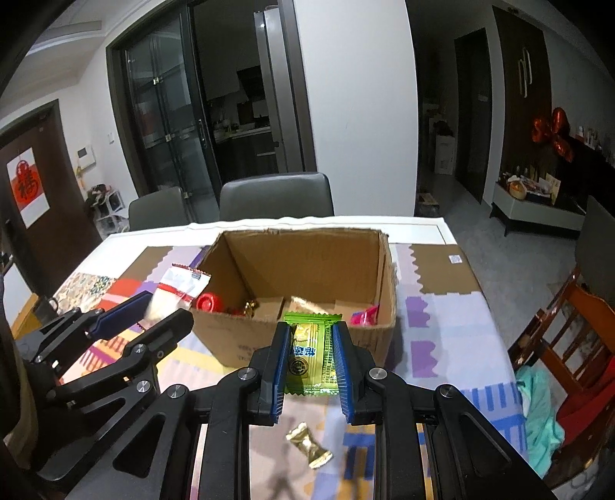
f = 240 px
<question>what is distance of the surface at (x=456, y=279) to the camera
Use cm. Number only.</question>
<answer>40.4</answer>
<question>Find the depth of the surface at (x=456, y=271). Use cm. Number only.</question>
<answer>42.0</answer>
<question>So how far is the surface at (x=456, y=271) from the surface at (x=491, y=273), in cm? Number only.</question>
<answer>136.9</answer>
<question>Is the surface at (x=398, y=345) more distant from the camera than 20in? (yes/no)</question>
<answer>no</answer>
